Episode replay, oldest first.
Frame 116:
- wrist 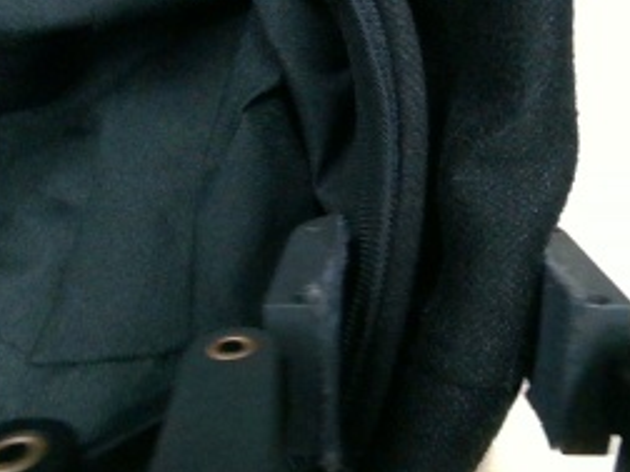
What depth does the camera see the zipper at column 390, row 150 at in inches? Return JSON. {"answer_in": 3.3}
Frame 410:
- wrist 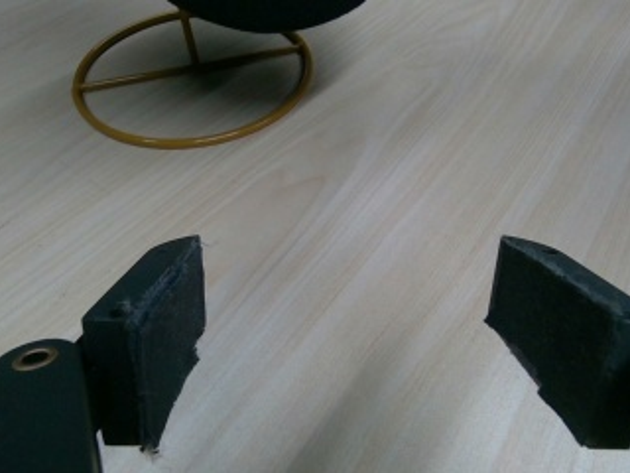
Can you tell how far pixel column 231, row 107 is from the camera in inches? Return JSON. {"answer_in": 10.7}
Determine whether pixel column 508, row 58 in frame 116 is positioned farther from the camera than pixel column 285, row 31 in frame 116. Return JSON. {"answer": false}
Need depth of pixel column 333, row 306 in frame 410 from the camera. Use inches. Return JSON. {"answer_in": 7.5}
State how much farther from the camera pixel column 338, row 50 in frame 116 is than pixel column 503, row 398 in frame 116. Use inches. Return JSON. {"answer_in": 0.9}
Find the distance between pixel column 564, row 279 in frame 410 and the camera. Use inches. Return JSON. {"answer_in": 3.1}
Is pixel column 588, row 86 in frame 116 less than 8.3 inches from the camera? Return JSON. {"answer": true}
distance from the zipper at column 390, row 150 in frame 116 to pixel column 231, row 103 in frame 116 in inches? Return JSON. {"answer_in": 2.1}
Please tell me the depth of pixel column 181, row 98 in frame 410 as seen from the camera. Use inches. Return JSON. {"answer_in": 10.9}
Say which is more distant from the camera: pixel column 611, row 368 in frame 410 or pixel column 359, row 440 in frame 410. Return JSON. {"answer": "pixel column 359, row 440 in frame 410"}
